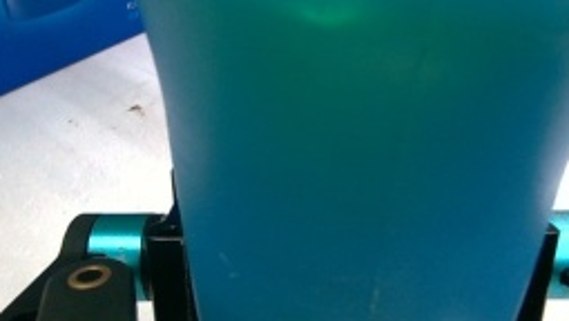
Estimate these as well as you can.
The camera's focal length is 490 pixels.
[request] pixel (72, 63) or the bottle at pixel (375, 170) nearer to camera
[reply] The bottle at pixel (375, 170)
[request] I'm trying to tell which is farther from the camera, pixel (146, 257) or pixel (253, 210).
[reply] Pixel (146, 257)
[request] Range to pixel (222, 288)?
[reply] Roughly 68 millimeters
[request] Is pixel (398, 99) nearer to the point the photo was taken from than pixel (85, 112)? Yes or no?
[reply] Yes
[request] how about pixel (134, 101), is it farther than 250 millimeters from the camera
Yes or no?
[reply] Yes
[request] If you stretched a string from pixel (72, 63) straight to the bottle at pixel (375, 170), how long would it be?
[reply] Roughly 381 millimeters
